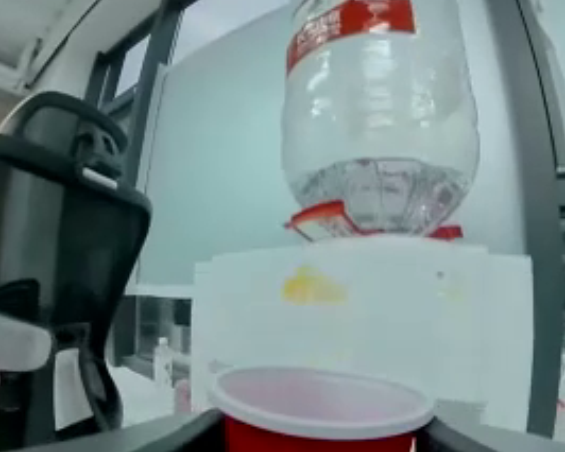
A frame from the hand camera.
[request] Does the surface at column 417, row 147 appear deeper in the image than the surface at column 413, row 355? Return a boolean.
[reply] true
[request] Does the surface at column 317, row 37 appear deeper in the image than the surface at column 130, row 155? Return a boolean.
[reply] false
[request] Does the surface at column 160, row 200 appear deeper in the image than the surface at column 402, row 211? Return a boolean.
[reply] true
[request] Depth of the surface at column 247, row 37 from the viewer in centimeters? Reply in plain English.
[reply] 131.6 centimetres from the camera.
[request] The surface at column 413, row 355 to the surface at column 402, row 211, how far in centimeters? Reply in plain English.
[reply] Close to 15.9 centimetres.
